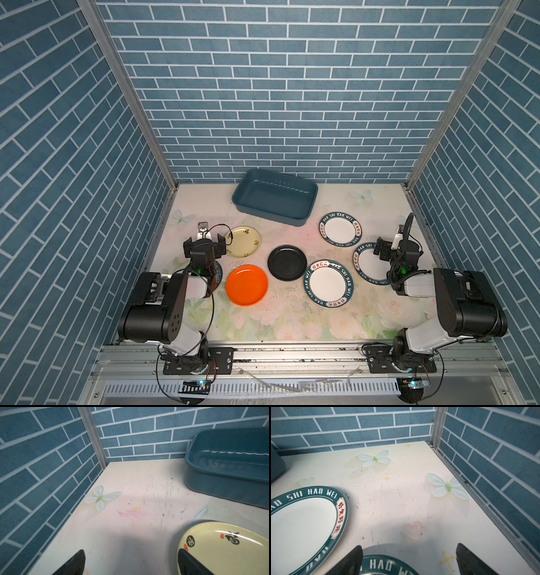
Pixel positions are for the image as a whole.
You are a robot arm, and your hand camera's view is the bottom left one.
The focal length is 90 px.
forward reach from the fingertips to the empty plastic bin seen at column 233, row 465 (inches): 8.6
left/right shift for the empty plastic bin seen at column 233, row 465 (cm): right: 29.4
